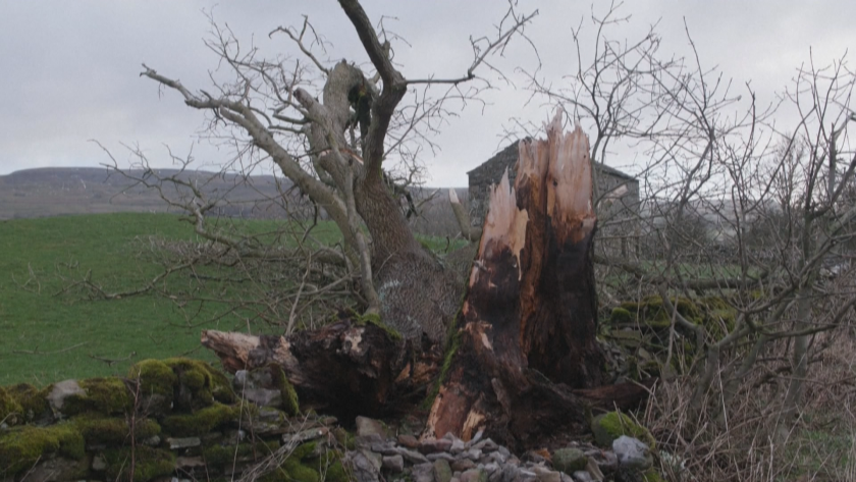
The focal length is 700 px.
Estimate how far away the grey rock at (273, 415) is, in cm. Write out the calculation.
Edge pixels: (257, 412), (286, 417)
Real size ≈ 17.0 cm
Size in pixels = √((286 − 257)² + (417 − 412)²) = 29 px
Distance from the camera = focal length × real size / size in pixels = 700 × 17.0 / 29 = 410.3 cm
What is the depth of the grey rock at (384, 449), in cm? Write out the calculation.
Edge pixels: (373, 450), (397, 448)
Real size ≈ 15.2 cm
Size in pixels = √((397 − 373)² + (450 − 448)²) = 24 px
Distance from the camera = focal length × real size / size in pixels = 700 × 15.2 / 24 = 443.3 cm
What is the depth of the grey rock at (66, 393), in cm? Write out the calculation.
Edge pixels: (48, 402), (79, 384)
Real size ≈ 17.7 cm
Size in pixels = √((79 − 48)² + (402 − 384)²) = 36 px
Distance from the camera = focal length × real size / size in pixels = 700 × 17.7 / 36 = 344.2 cm
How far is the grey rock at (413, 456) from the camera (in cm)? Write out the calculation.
Edge pixels: (400, 453), (430, 462)
Real size ≈ 19.1 cm
Size in pixels = √((430 − 400)² + (462 − 453)²) = 31 px
Distance from the camera = focal length × real size / size in pixels = 700 × 19.1 / 31 = 431.3 cm
